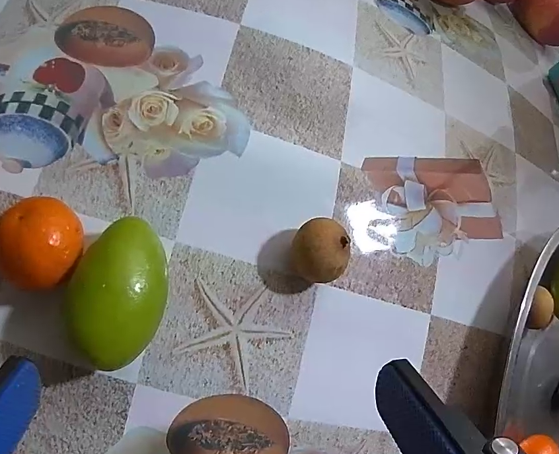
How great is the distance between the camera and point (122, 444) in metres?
0.14

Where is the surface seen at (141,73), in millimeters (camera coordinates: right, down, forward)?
(-63, -74, 176)

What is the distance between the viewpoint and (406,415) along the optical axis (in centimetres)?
9.5

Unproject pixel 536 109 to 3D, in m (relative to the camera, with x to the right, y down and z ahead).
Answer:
(0.214, -0.094, 0.274)

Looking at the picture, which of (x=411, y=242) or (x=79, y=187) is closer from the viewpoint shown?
(x=79, y=187)

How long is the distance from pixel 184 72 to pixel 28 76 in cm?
7.7

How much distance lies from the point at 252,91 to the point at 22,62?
116mm

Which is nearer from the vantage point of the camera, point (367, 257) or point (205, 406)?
point (205, 406)

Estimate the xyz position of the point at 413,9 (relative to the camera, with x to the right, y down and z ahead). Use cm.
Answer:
(10.2, -15.2, 24.9)

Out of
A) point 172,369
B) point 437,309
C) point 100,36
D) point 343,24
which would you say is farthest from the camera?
point 343,24

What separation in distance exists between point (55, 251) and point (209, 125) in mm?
91

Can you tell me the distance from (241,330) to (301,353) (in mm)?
29

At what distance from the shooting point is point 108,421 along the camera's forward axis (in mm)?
138

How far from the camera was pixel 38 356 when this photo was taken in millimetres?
135

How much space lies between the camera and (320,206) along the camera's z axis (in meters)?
0.19

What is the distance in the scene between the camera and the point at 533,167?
0.25 m

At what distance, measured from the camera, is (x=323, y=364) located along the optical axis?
6.78 inches

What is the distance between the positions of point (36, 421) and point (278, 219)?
13.5 cm

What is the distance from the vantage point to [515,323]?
0.582ft

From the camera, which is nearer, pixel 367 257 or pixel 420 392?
pixel 420 392

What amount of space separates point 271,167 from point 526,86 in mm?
249

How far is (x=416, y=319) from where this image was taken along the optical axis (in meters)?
0.19

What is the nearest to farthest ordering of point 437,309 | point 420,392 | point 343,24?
point 420,392, point 437,309, point 343,24
